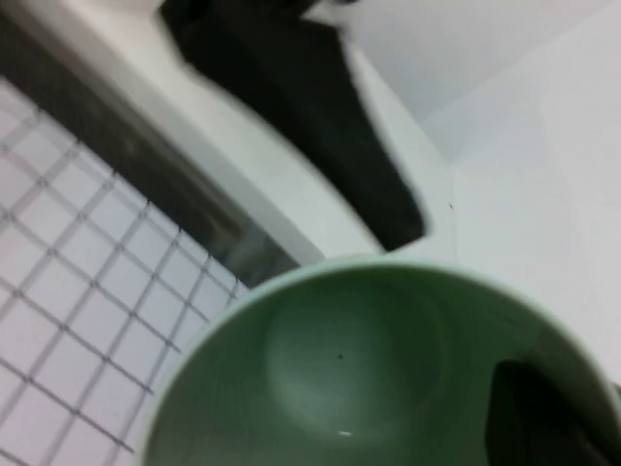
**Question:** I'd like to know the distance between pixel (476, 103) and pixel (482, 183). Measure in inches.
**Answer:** 9.7 in

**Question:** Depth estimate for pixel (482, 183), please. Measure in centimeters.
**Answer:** 106.2 cm

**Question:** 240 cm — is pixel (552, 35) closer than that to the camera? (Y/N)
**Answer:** Y

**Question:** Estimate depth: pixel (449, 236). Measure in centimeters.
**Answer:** 103.6 cm

